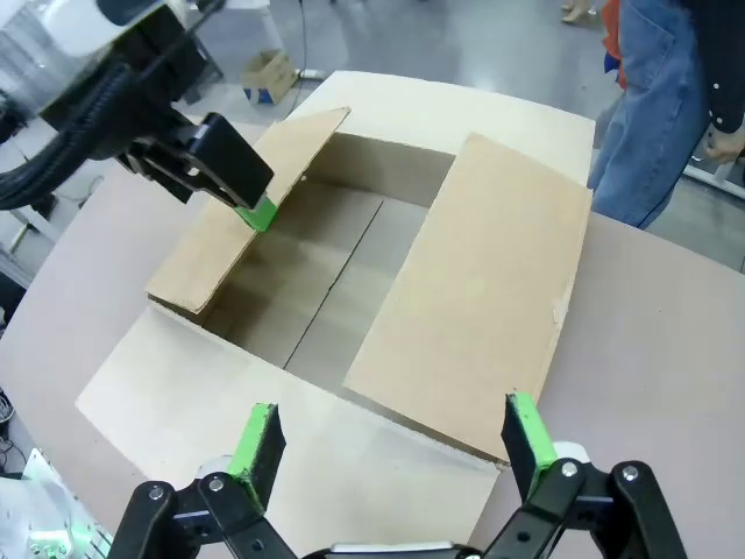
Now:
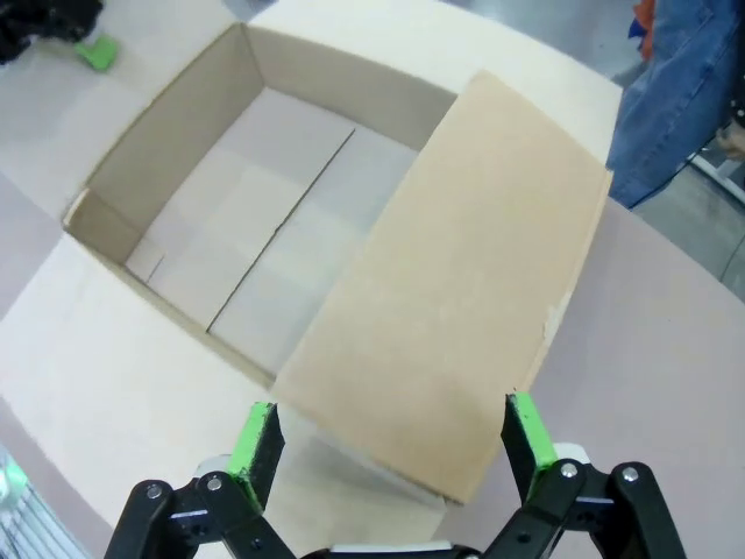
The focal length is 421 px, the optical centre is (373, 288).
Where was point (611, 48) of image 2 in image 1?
[593, 87]
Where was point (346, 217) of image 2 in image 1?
[383, 269]
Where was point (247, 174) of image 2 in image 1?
[297, 248]
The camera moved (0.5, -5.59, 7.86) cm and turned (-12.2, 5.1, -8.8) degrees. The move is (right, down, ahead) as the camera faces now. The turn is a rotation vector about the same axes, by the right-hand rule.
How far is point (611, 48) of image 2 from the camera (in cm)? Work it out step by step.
Match in image 1: (593, 87)
Lens distortion: too large to triangulate
Depth ≈ 146.2 cm
